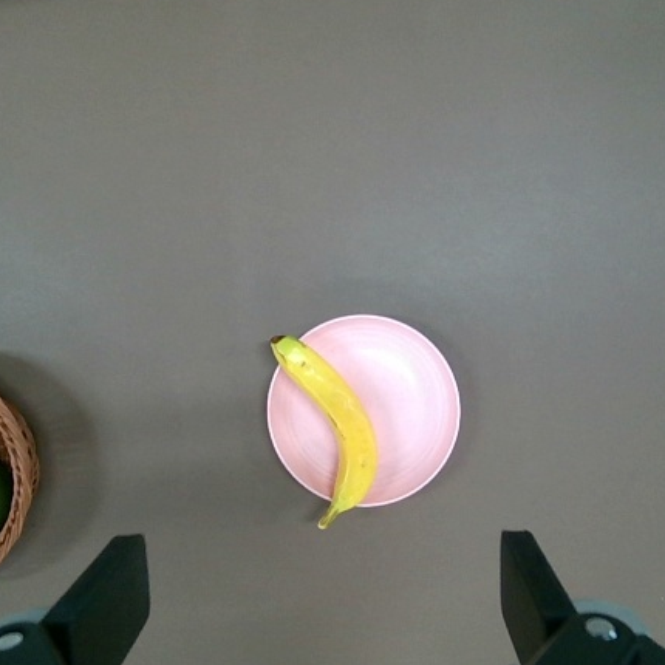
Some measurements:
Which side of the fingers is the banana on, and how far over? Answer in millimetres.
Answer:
left 47
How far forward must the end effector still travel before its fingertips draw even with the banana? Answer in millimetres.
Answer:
421
